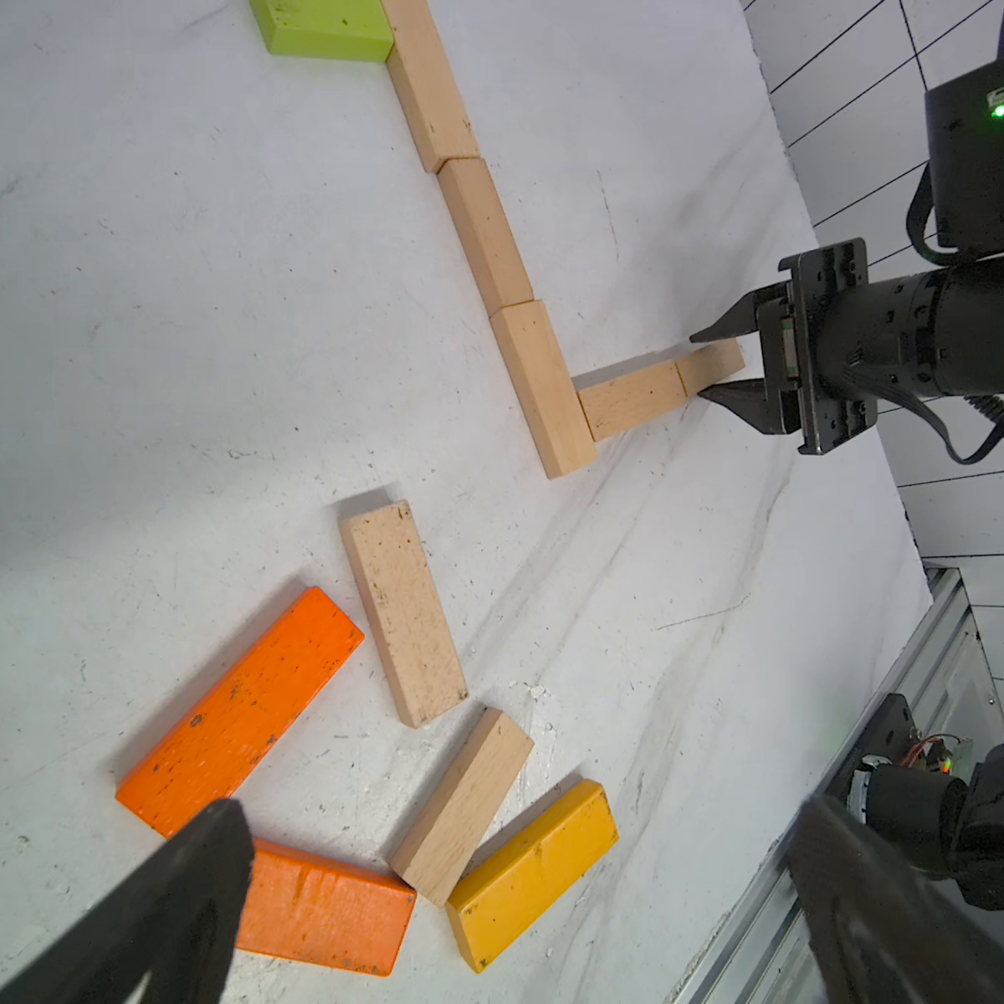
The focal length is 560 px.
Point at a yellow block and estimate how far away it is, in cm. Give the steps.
Position in the image: (506, 893)
Edge pixels: (457, 940), (607, 800)
Span in the image = sqrt((607 - 457)^2 + (940 - 800)^2) = 205 px
True span ≈ 9.1 cm
Distance from the camera = focal length * true span / span in the image = 560 * 9.1 / 205 = 24.9 cm
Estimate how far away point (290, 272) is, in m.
0.25
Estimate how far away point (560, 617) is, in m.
0.30
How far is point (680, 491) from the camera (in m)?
0.37
